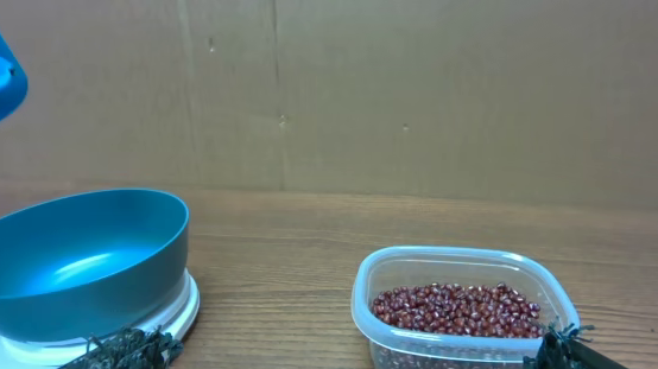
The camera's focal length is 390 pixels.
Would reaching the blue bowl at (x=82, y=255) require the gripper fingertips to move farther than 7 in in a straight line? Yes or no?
Yes.

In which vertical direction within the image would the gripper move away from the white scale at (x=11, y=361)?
Up.

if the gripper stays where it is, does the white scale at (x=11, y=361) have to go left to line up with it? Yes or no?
No.

